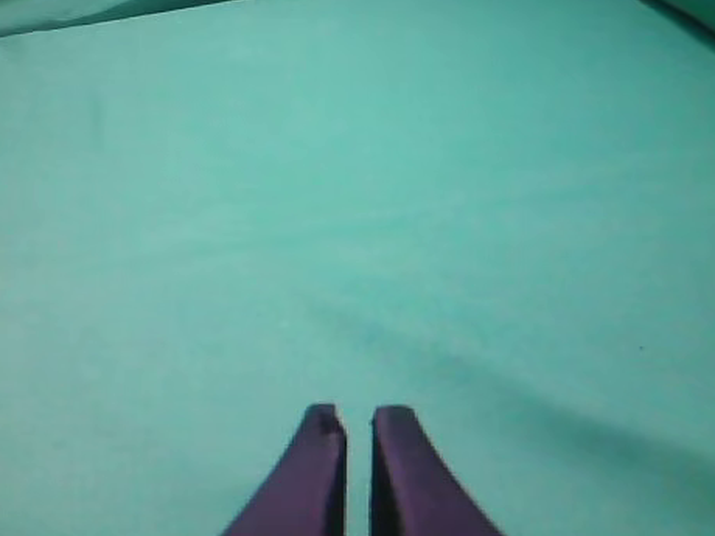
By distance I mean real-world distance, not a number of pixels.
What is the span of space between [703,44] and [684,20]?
41 mm

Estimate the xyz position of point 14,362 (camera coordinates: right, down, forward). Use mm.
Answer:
(-154, 42, 347)

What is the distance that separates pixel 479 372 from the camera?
31.2 centimetres

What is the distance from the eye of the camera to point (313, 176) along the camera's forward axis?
0.44m

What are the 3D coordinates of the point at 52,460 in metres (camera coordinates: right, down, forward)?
(-0.118, 0.074, 0.301)

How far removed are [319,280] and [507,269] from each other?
0.09 meters

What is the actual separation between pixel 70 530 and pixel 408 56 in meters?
0.39

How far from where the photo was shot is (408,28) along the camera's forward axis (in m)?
0.58

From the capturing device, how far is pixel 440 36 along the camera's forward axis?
56.3 cm

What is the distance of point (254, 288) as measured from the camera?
1.210ft

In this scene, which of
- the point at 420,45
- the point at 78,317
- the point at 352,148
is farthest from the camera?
the point at 420,45

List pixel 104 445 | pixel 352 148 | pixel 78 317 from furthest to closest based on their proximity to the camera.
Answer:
1. pixel 352 148
2. pixel 78 317
3. pixel 104 445

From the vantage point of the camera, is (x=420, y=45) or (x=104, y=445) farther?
(x=420, y=45)

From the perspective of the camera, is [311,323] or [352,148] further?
[352,148]

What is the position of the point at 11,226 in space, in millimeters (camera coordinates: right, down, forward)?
(-196, -24, 435)

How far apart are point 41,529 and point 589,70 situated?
0.41 m

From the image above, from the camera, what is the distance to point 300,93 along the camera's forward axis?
0.52 m

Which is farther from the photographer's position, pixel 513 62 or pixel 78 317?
pixel 513 62

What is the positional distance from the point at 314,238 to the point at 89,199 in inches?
5.82

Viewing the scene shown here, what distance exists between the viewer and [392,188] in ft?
1.38

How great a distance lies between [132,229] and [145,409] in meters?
0.14

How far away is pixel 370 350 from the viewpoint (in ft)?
1.08

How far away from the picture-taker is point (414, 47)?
554 mm
